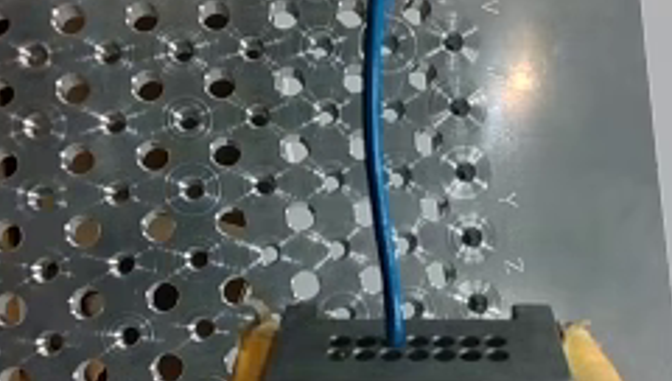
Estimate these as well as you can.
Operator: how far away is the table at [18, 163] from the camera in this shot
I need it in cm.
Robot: 24.1 cm
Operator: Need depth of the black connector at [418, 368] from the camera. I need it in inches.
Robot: 4.5 in
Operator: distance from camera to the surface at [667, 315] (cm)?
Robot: 25.1 cm
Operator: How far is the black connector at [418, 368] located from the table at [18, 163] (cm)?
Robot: 16.4 cm
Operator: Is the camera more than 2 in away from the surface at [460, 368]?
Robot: Yes
